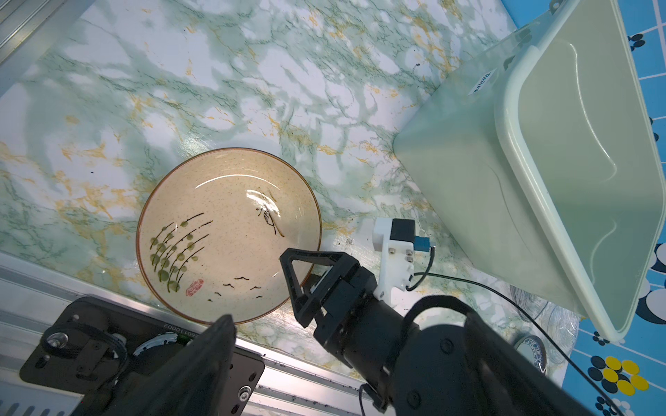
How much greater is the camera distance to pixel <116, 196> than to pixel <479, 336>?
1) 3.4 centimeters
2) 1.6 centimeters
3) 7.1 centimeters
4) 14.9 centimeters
4) 14.9 centimeters
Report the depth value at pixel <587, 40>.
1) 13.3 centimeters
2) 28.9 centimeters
2) 28.9 centimeters
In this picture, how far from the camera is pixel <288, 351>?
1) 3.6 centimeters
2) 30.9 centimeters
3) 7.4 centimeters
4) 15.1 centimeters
2) 30.9 centimeters
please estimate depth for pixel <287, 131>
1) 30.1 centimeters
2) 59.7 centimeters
1) 30.1 centimeters
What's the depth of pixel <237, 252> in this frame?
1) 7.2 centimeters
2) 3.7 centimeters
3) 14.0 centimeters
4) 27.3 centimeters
4) 27.3 centimeters
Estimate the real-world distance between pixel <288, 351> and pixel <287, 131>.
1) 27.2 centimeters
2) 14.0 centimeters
1) 27.2 centimeters
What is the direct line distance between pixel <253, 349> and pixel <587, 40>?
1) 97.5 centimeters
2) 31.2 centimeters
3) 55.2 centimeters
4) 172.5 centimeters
3) 55.2 centimeters
